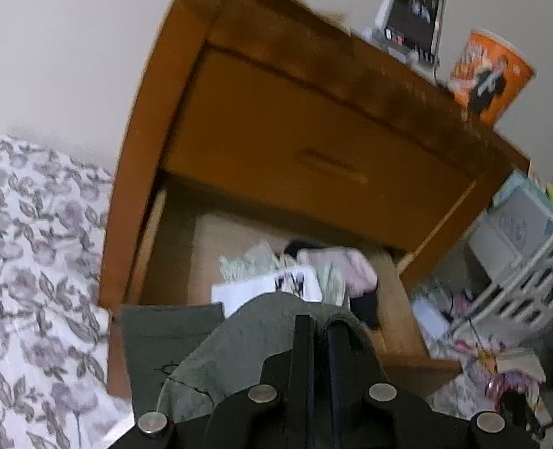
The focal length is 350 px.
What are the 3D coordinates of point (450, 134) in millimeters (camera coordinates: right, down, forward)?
(203, -109, 369)

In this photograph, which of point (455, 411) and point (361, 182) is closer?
point (361, 182)

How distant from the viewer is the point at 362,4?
581 mm

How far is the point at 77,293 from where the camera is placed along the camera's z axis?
491mm

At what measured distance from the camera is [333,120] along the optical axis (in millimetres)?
359

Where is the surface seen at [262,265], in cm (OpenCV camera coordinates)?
(-1.8, 5.0, 43.2)

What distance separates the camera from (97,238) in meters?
0.591

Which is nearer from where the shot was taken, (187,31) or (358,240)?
(187,31)

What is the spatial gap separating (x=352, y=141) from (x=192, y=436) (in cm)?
35.6

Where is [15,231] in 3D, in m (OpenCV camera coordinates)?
(-0.474, 0.008, 0.502)

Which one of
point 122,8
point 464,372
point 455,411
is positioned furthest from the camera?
point 464,372

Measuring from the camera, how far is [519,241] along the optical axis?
773mm

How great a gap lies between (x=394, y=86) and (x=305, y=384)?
33.1cm

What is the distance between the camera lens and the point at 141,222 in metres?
0.409

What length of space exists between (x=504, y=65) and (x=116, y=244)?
54.9cm

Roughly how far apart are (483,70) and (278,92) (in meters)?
0.267

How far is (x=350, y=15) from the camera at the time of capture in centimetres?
59.6

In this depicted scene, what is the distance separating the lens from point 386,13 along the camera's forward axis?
1.122ft

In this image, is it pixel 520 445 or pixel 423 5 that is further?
pixel 423 5

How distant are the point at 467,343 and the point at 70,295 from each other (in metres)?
0.957

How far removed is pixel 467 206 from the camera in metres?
0.441

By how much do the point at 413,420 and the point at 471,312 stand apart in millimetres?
976

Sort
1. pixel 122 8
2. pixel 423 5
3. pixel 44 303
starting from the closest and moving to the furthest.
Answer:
pixel 423 5
pixel 44 303
pixel 122 8
